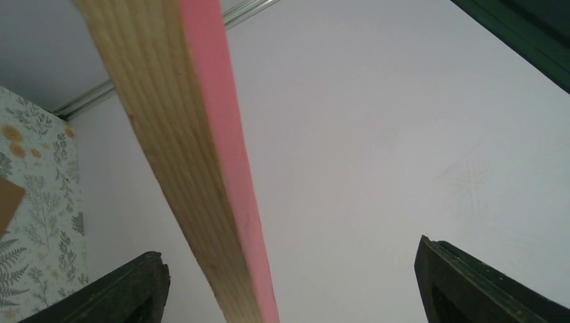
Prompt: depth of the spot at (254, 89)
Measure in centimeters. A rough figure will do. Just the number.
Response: 67

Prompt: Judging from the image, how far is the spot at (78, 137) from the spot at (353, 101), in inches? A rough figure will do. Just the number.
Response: 28

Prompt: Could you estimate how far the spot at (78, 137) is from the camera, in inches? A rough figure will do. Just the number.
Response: 30

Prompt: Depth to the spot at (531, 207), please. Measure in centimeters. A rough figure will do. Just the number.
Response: 45

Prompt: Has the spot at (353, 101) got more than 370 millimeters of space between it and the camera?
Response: Yes.

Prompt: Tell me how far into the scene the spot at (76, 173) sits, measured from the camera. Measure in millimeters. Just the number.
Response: 695

